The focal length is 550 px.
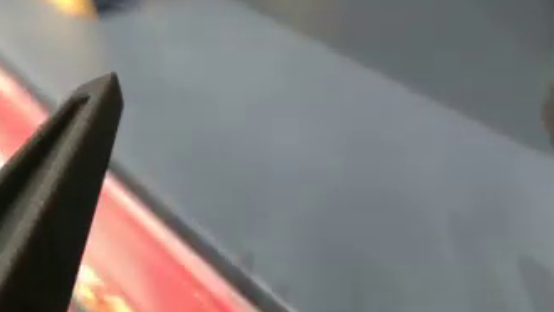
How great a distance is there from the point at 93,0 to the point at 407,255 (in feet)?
0.770

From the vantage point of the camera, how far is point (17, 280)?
7.9 cm

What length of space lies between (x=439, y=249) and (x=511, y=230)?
31mm

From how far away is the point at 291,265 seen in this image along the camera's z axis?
0.207 metres

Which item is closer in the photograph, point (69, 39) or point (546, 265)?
point (546, 265)

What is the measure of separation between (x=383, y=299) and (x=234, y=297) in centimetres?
5.3

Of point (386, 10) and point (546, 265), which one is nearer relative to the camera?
point (546, 265)

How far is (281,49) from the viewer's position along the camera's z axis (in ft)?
1.011

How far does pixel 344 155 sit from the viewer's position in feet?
0.813

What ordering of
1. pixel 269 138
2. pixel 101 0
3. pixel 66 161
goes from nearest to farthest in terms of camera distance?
pixel 66 161 < pixel 269 138 < pixel 101 0

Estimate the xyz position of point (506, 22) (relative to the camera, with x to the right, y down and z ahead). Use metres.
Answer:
(0.139, -0.081, 0.322)

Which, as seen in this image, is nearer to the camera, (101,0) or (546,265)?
(546,265)

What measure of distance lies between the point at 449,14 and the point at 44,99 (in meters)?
0.237

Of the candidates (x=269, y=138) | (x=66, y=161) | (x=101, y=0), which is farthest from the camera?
(x=101, y=0)

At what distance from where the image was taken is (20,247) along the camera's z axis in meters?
0.080

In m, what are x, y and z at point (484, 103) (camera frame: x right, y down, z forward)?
(0.104, -0.026, 0.269)

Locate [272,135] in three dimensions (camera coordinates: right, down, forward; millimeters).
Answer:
(-2, -10, 258)

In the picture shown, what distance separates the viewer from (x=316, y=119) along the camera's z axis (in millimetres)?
265

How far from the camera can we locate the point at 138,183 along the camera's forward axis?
0.238 metres

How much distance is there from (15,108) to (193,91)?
97 millimetres

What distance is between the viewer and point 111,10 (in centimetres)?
34.0

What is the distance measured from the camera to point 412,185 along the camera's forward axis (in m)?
0.233

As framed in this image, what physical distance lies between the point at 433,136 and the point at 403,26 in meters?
0.098
